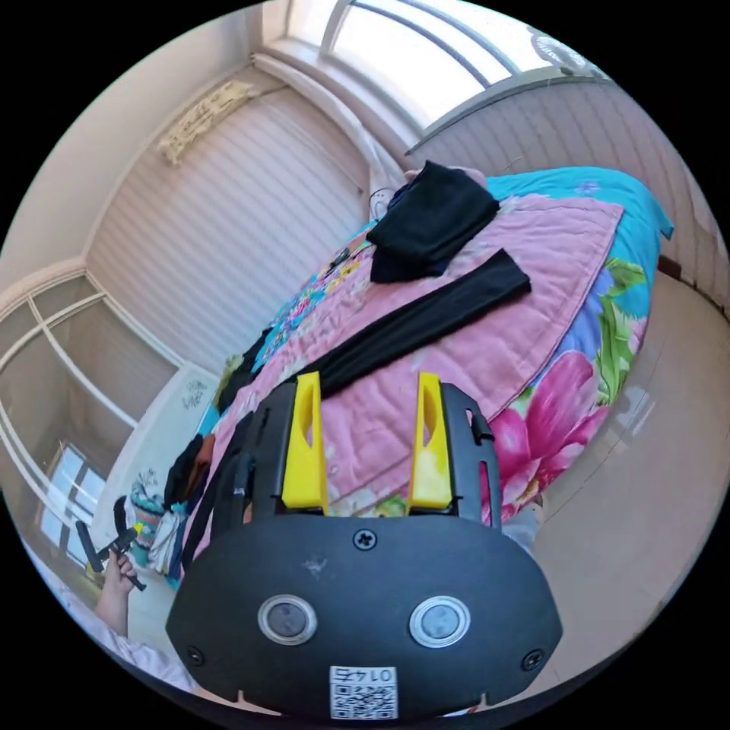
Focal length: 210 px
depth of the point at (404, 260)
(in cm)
48.6
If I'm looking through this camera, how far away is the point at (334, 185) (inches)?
63.3
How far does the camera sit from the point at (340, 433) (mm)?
346
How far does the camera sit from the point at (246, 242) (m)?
1.659
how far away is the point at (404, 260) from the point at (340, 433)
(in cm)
42.7
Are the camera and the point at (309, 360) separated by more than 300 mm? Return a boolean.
true
